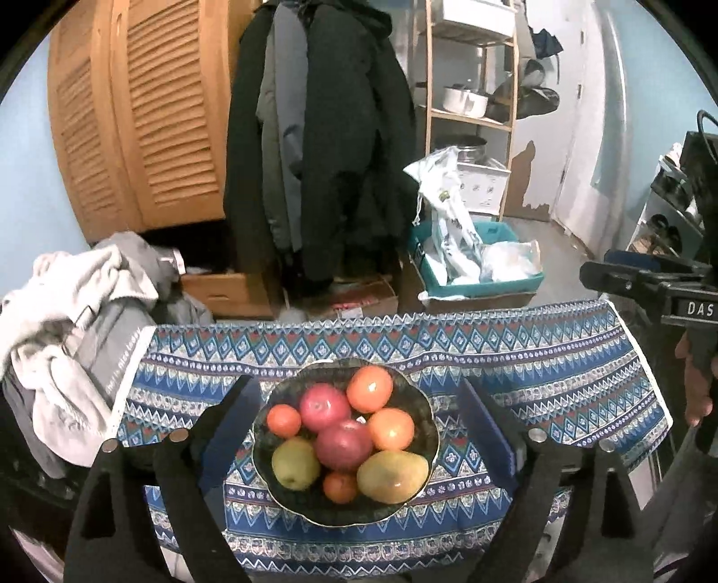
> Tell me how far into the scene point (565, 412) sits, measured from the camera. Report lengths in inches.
14.1
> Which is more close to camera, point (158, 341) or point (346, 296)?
point (158, 341)
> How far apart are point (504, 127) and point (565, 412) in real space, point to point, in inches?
31.4
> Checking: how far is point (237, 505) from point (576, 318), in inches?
29.4
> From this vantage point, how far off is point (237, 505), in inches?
10.6
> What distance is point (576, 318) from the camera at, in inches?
19.3
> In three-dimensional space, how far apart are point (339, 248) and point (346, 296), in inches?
11.8
